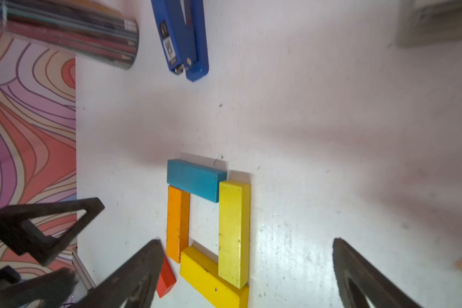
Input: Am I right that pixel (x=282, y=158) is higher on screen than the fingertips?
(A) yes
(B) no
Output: (A)
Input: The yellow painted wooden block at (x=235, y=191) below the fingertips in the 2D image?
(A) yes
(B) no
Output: (B)
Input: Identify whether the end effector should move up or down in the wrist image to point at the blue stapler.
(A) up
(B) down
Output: (A)
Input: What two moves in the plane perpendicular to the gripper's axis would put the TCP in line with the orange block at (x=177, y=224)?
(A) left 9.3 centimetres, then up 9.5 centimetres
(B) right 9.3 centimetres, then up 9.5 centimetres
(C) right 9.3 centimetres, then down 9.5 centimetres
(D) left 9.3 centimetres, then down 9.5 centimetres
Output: (D)
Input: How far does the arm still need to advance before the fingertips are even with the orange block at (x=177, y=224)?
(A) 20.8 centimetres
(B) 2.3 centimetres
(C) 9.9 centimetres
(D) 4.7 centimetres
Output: (C)
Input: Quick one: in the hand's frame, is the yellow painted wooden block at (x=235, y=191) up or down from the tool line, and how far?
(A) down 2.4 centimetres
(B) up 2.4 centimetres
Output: (A)
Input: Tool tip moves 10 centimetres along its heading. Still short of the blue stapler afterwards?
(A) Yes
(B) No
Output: (A)
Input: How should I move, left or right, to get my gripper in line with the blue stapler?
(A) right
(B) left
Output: (B)
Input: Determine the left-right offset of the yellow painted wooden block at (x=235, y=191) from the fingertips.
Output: Left 1.6 centimetres.
